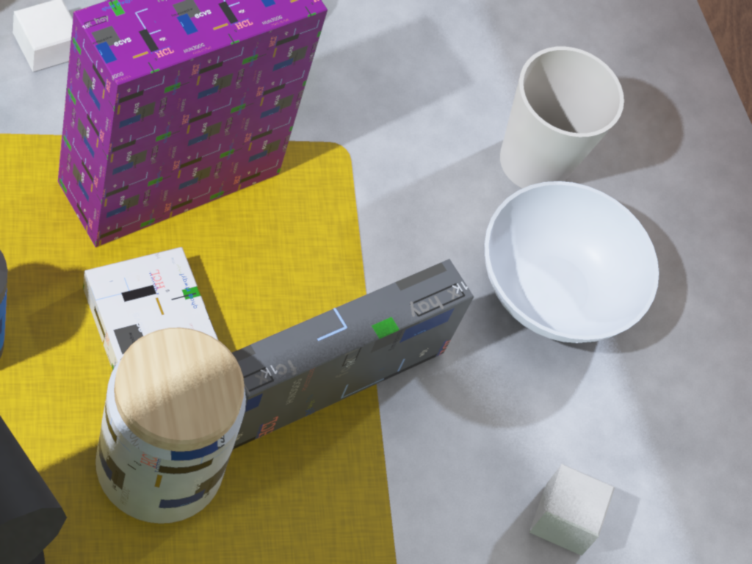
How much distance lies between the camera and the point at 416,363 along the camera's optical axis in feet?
4.24

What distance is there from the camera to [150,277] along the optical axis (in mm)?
1257

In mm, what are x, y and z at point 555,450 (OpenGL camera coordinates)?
(132, -124, -1290)

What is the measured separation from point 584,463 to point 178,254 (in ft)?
1.10

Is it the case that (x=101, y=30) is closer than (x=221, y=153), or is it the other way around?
(x=101, y=30)

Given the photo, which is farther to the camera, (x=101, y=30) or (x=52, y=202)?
(x=52, y=202)

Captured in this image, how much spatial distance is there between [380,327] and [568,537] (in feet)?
0.67

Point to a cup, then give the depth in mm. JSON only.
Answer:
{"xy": [565, 105], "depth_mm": 1389}

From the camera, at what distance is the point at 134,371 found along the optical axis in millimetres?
1100

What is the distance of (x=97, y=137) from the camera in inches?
46.72

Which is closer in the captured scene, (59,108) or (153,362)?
(153,362)

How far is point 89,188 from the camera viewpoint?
1.25m

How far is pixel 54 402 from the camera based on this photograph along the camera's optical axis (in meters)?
1.23

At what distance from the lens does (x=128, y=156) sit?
3.929 feet

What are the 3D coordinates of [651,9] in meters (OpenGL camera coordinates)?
(0.237, 0.235, -1.513)

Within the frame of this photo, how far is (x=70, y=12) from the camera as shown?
138.7 centimetres

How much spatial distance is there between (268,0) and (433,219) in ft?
0.88

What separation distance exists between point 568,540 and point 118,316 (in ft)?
1.17
